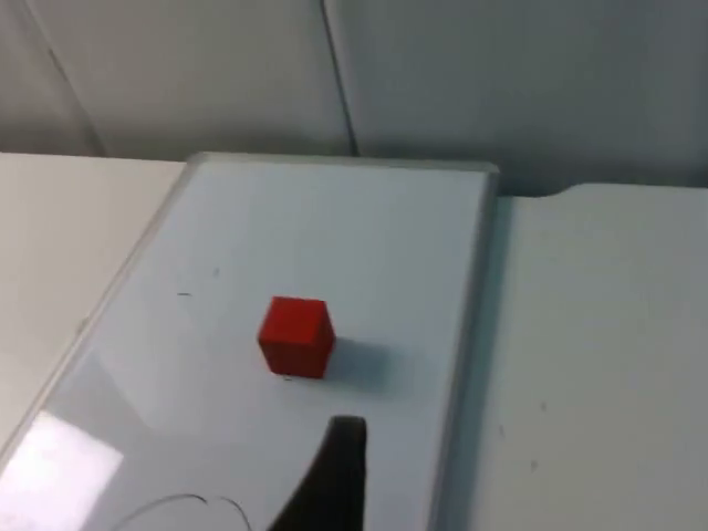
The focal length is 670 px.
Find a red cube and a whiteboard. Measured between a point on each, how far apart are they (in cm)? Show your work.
Red cube: at (295, 336), depth ≈ 56.0 cm
Whiteboard: at (170, 395), depth ≈ 60.4 cm
Offset across the image ≈ 12.8 cm
Depth offset = 60.4 - 56.0 = 4.4 cm
Straight-line distance = √(offset across the image² + depth offset²) = √(12.8² + 4.4²) = 13.5 cm
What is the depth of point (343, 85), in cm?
77.5
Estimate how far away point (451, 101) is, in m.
0.743
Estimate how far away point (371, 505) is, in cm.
50.4
